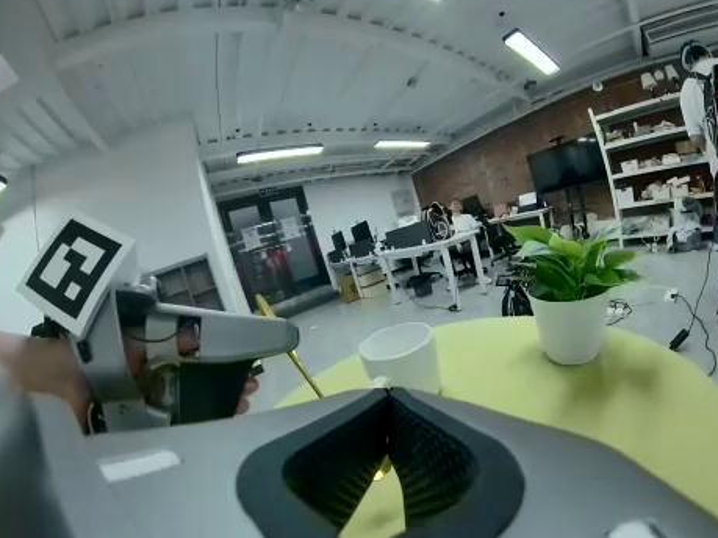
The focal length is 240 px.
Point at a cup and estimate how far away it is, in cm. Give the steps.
Location: (412, 366)
Edges: (365, 365), (435, 356)
Span in the image = sqrt((435 - 365)**2 + (365 - 356)**2) = 71 px
True span ~ 8.6 cm
Depth = focal length * true span / span in the image = 240 * 8.6 / 71 = 29.1 cm
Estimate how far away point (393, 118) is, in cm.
359.0
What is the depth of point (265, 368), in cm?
235.3
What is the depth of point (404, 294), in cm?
365.0
